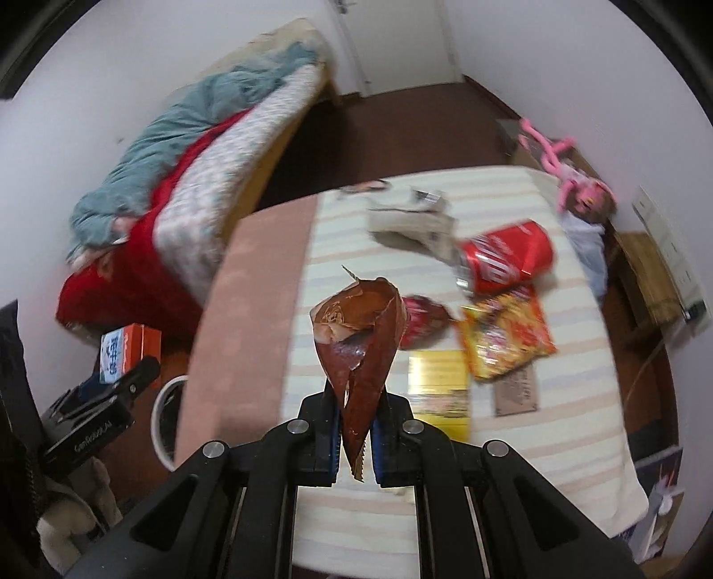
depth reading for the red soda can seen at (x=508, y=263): 243 mm.
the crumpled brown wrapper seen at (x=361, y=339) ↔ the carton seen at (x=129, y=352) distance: 193 mm.
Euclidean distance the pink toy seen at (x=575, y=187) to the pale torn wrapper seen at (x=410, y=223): 718 mm.
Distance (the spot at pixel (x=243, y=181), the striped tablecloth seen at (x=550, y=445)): 839 mm.
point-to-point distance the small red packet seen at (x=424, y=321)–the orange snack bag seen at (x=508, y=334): 88 mm.
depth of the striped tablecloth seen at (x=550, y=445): 189 mm.
